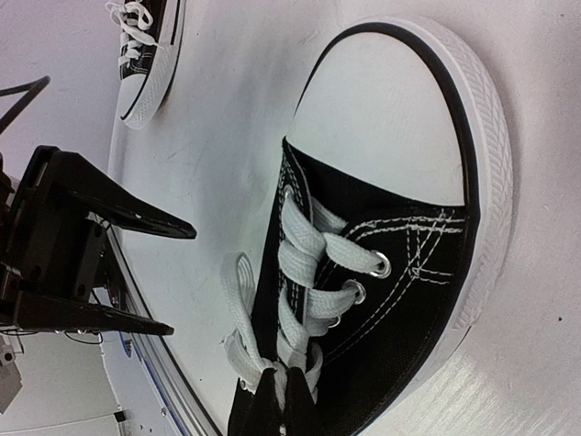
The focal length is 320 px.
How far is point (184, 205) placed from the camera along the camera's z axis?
269 mm

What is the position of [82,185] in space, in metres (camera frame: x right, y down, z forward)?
(-0.106, -0.016, 0.137)

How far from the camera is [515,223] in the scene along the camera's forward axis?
0.285 ft

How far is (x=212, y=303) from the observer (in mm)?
237

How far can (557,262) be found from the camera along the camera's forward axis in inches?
2.97

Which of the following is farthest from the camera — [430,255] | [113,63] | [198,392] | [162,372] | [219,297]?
[113,63]

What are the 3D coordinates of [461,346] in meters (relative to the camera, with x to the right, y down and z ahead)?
(0.064, 0.048, 0.100)

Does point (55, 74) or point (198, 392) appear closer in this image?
point (198, 392)

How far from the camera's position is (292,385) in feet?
0.268

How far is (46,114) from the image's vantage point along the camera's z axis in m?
0.443

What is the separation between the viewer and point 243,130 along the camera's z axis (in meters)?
0.199

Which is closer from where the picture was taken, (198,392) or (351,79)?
(351,79)

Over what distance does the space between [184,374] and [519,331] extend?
1.030 feet

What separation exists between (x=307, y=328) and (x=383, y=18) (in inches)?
3.95

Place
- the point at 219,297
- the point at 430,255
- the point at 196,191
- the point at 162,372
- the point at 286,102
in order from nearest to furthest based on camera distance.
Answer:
the point at 430,255, the point at 286,102, the point at 219,297, the point at 196,191, the point at 162,372

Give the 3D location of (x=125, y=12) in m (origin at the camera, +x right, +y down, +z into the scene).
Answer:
(-0.187, -0.235, 0.273)

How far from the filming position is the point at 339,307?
98 millimetres

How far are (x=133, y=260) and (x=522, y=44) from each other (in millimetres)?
472

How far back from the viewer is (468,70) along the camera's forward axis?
0.069 metres

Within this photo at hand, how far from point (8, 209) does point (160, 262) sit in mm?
206

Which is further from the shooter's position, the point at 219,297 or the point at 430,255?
the point at 219,297

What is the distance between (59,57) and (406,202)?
626 mm

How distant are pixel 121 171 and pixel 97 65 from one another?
22.2 cm
